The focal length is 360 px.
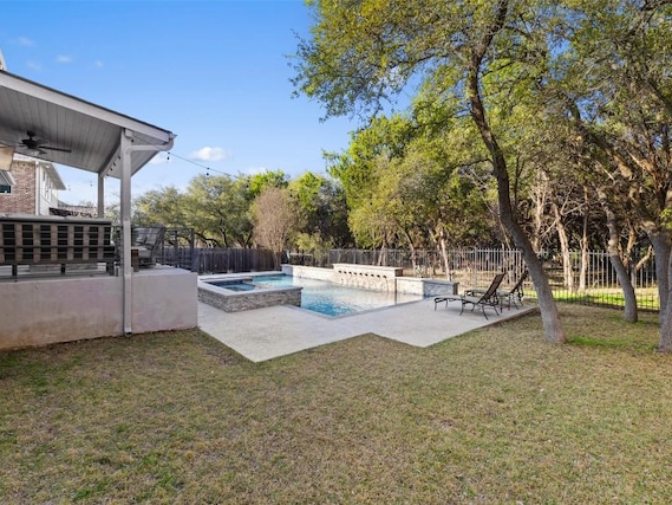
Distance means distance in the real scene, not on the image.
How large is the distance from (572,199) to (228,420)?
15.7 meters

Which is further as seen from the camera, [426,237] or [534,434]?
[426,237]

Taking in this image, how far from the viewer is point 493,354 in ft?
18.1

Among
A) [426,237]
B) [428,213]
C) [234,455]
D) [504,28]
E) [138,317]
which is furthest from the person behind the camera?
[426,237]

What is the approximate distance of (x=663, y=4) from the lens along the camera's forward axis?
4.58m

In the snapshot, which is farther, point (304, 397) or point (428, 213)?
point (428, 213)

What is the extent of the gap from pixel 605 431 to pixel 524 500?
1.47 meters

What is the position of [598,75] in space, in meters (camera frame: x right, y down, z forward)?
(4.01, -2.71, 5.24)

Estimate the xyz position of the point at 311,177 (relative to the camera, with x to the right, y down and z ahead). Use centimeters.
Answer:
(-186, -578, 2777)

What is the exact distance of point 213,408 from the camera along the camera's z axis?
12.2ft

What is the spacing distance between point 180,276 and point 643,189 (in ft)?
31.7

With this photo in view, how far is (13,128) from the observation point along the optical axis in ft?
22.6

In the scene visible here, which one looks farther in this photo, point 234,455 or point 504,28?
point 504,28

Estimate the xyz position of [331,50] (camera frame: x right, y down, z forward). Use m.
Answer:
(-0.07, -3.41, 6.02)

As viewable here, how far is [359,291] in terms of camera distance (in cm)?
1659

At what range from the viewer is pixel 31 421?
3443mm

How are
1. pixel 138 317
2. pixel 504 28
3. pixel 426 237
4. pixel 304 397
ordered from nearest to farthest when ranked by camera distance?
pixel 304 397
pixel 504 28
pixel 138 317
pixel 426 237

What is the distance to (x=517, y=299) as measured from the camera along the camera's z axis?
10.4m

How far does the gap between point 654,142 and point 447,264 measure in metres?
9.39

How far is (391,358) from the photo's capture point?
5.33 m

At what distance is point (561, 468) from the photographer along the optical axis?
8.58 ft

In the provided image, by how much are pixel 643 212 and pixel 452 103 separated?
12.7ft

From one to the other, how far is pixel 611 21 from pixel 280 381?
673 centimetres
